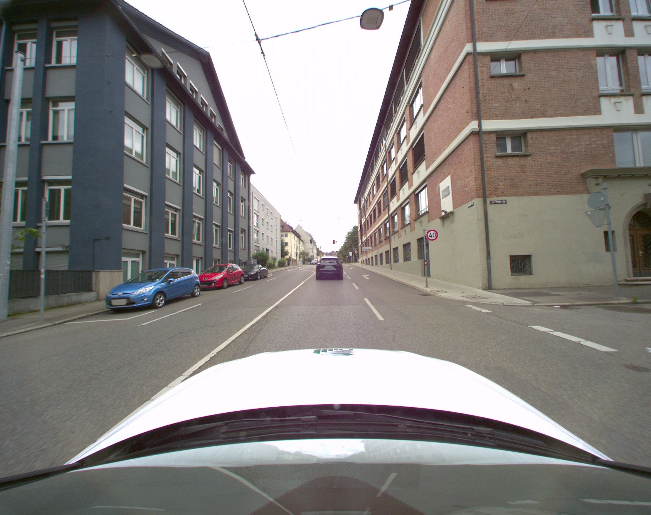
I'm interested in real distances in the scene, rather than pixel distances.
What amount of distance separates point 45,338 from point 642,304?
15967mm

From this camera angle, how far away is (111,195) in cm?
1150

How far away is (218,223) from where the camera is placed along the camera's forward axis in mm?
22307

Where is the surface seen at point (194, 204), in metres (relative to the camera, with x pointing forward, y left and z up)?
(18.63, 10.41, 3.86)

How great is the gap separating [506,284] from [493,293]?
1555 mm

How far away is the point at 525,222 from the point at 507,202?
1.14 metres

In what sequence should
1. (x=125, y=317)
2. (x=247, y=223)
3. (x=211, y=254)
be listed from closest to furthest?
(x=125, y=317), (x=211, y=254), (x=247, y=223)

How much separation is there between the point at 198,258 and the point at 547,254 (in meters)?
21.8

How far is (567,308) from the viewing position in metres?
7.03

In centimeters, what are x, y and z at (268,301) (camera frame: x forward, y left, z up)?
(896, 227, -165)

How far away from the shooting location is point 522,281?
418 inches

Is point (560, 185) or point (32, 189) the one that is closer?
point (560, 185)

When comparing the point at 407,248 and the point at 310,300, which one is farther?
the point at 407,248

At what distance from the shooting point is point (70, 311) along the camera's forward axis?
8543mm

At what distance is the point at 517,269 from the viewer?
35.5 ft

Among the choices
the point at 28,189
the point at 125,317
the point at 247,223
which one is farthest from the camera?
the point at 247,223

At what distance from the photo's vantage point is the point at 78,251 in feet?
35.6

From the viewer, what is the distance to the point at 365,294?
10.2 metres

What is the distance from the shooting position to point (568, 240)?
10.7m

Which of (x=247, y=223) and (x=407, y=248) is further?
(x=247, y=223)

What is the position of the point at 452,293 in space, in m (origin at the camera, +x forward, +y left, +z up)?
(10.20, -5.13, -1.55)

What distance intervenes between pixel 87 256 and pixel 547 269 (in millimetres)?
20332

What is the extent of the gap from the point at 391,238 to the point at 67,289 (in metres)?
24.7
